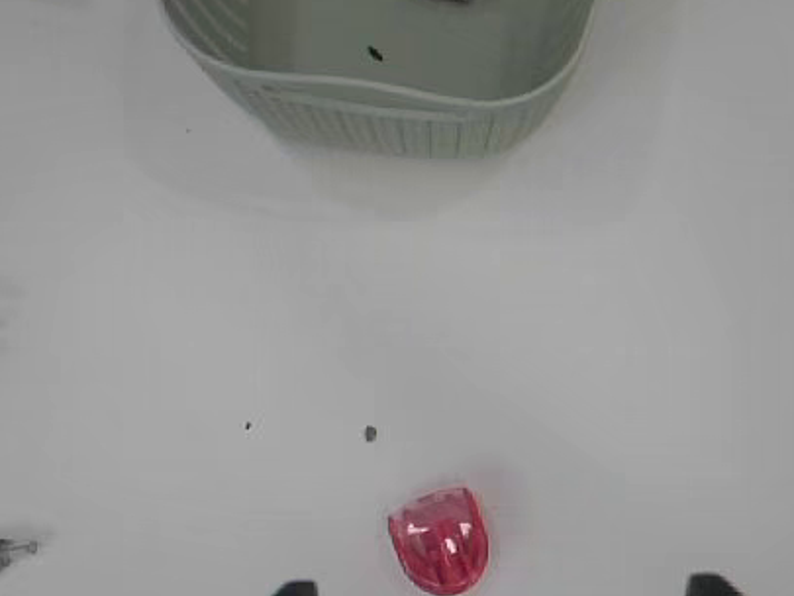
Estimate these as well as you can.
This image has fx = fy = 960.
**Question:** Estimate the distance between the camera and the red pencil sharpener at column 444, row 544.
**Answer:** 38.0 centimeters

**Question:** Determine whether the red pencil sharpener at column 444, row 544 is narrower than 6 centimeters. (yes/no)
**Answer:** yes

